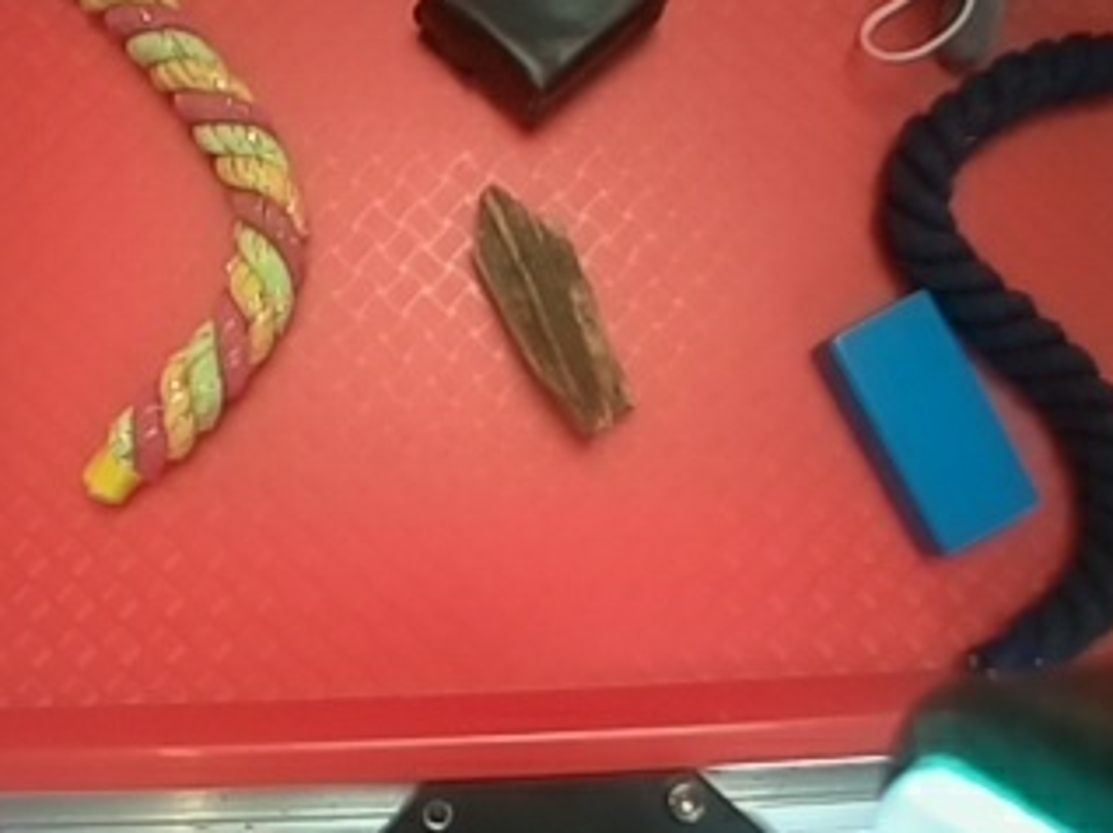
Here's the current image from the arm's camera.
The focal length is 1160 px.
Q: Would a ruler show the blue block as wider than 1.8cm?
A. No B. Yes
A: B.
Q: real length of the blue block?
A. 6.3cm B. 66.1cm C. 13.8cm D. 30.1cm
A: A.
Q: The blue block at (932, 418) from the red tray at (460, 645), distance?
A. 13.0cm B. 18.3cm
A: A.
